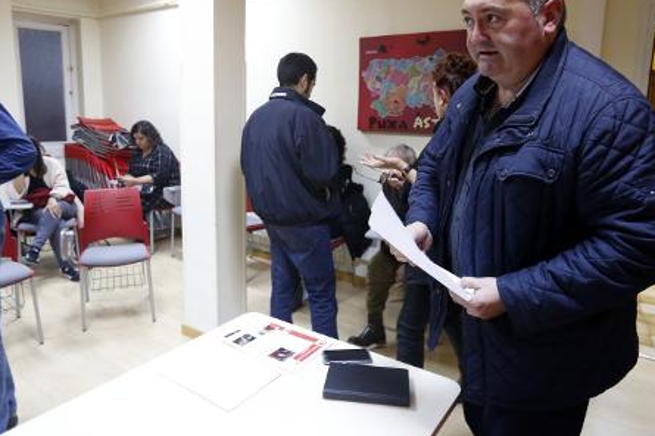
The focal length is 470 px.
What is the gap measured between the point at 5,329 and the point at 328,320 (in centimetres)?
207

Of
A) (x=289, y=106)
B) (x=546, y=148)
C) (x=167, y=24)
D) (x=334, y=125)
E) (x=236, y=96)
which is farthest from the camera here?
(x=167, y=24)

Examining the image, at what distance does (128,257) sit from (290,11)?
7.76 ft

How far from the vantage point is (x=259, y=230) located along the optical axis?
3793 mm

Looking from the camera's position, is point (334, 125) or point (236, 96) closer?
point (236, 96)

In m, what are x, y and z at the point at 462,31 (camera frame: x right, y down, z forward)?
(0.90, -1.24, 3.10)

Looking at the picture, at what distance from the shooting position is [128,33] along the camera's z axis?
5.06m

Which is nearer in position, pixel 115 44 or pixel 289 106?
pixel 289 106

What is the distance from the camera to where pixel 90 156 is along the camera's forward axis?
15.4 ft

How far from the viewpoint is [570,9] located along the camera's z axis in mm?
2835

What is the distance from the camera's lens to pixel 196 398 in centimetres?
109

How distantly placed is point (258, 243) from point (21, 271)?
83.5 inches

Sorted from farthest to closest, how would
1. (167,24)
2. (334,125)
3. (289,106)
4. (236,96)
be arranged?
(167,24) → (334,125) → (236,96) → (289,106)

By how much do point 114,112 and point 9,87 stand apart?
3.94 feet

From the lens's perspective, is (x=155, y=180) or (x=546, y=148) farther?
(x=155, y=180)

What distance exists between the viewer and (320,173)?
220cm

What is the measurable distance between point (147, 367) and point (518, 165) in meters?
0.98

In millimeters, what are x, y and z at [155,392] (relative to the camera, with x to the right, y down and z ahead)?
(-400, 400, 1105)

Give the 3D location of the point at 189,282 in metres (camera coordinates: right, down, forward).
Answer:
(-0.83, 0.38, 2.83)

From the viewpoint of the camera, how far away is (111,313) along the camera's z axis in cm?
318

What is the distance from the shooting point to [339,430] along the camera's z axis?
3.32 feet

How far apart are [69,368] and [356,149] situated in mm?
2427

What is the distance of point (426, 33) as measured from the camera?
3247 mm
